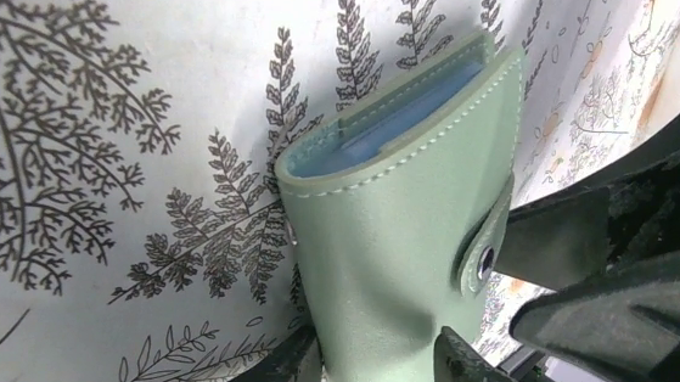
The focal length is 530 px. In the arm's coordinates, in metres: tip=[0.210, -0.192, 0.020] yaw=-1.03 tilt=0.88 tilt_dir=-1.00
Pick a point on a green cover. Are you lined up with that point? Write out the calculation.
Green cover: pixel (398, 220)
Spot straight below the gripper: (373, 335)
Offset right in the image ≈ 0.000 m
Offset up in the image ≈ 0.049 m
Image right, in the arm's axes = (cos(yaw), sin(yaw)) = (cos(-1.03), sin(-1.03)) = (0.515, -0.857)
Image up, in the arm's axes = (-sin(yaw), cos(yaw)) = (0.857, 0.515)
Move = offset right * image right + offset up * image up = 0.000 * (0.515, -0.857) + 0.049 * (0.857, 0.515) = (0.042, 0.025) m
Target = tip + move = (0.210, -0.192) + (0.042, 0.025) = (0.252, -0.167) m
Length of the move = sqrt(0.042^2 + 0.025^2) = 0.049 m
Lined up (within 0.02 m)? 0.049 >= 0.02, so no
